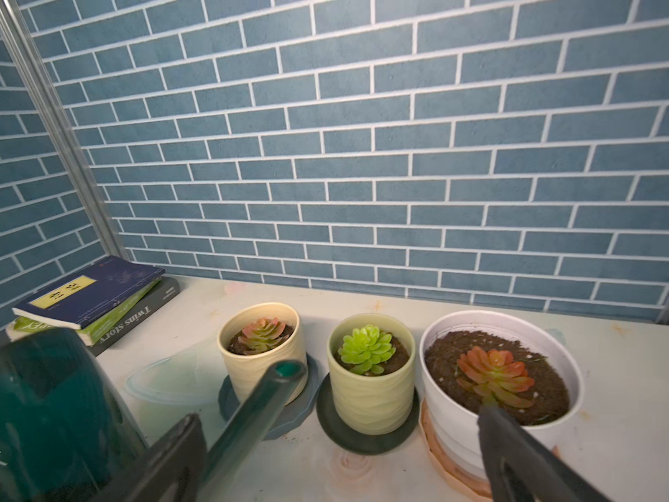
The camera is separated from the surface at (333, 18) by 432 millimetres.
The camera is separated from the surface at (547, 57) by 380 millimetres.
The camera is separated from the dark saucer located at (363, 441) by 320 millimetres.
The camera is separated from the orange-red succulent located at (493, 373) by 260 millimetres.
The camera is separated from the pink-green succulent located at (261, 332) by 363 millimetres.
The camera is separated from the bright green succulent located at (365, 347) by 319 millimetres.
